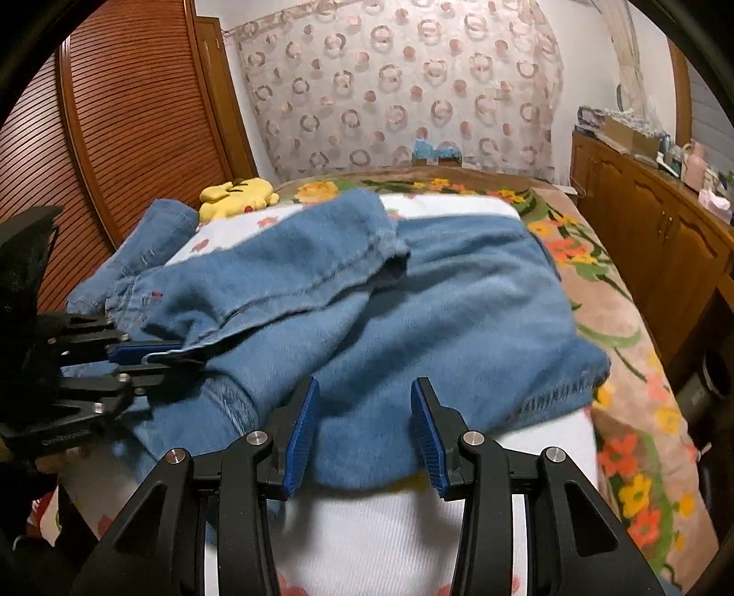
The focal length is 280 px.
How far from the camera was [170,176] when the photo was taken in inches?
33.22

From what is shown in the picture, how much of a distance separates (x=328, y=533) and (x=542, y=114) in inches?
79.55

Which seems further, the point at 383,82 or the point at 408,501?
the point at 383,82

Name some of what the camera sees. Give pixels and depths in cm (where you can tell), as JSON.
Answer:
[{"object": "pants", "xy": [413, 294]}, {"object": "bed", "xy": [638, 404]}, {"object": "yellow plush toy", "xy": [239, 195], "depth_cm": 101.4}, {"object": "slatted wardrobe", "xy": [115, 138]}]

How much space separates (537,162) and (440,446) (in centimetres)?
197.7

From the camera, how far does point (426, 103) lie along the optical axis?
4.676 feet

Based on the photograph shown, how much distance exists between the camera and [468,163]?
1607 mm

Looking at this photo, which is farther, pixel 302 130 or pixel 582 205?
pixel 302 130

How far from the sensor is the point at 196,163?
0.956 meters

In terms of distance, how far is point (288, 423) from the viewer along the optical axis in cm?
8.7

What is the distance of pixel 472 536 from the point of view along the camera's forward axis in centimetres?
4.6

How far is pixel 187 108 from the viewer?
80.4 cm

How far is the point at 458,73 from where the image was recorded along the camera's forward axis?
122.2cm

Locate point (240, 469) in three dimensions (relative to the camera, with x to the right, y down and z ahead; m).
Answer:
(-0.033, 0.041, 0.063)

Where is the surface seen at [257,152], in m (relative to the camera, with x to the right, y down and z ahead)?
(-0.846, -1.261, 1.898)

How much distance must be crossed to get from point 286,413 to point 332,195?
114.3cm

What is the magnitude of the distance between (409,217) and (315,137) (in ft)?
6.138

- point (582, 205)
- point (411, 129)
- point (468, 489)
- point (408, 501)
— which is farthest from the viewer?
point (411, 129)
